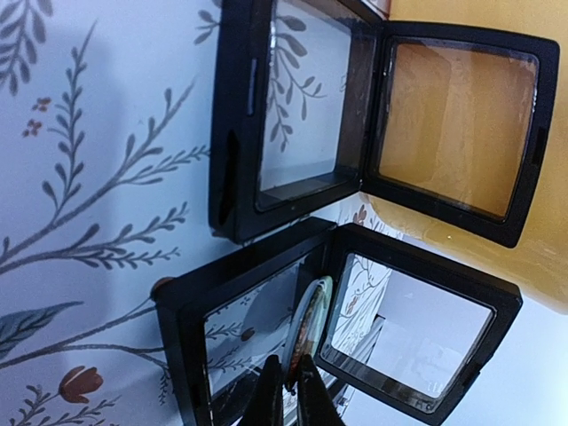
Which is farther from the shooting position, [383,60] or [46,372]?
[383,60]

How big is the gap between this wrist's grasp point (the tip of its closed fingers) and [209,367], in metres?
0.03

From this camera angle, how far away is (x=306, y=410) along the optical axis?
0.06 m

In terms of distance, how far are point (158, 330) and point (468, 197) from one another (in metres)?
0.11

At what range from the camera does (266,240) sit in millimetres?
88

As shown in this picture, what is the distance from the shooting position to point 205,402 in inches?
3.06

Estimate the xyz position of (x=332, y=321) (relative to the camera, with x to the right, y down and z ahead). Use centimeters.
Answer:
(2.0, 4.7, 12.1)

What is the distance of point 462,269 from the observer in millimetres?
85

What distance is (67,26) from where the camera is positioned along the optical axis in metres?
0.03

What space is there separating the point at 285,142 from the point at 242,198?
1.10 inches

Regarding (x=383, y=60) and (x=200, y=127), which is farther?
(x=383, y=60)

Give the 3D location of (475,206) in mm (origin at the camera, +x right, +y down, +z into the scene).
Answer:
(68, -2, 94)

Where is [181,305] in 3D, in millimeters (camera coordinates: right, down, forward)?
(-22, 20, 61)

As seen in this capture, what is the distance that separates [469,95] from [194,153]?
0.301 ft

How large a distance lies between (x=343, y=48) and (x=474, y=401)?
466 mm

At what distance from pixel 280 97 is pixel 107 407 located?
0.09 meters

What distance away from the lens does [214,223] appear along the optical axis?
70 millimetres

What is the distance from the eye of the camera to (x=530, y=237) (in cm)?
9.0

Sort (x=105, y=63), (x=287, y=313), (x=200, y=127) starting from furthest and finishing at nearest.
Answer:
(x=287, y=313)
(x=200, y=127)
(x=105, y=63)

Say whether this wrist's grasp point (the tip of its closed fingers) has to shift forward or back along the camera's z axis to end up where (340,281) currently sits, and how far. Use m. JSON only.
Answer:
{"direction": "forward", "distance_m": 0.021}

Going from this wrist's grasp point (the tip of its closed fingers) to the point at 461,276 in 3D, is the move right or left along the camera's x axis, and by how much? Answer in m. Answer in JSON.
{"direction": "right", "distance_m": 0.053}

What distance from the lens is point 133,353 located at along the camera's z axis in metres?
0.06

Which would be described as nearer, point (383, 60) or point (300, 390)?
point (300, 390)

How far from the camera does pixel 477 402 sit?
31.1 centimetres

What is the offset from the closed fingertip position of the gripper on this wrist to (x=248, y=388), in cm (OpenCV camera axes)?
(-1.5, 1.5, 0.9)

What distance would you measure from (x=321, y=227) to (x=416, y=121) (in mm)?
54

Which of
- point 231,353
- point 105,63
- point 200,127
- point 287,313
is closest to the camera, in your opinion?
point 105,63
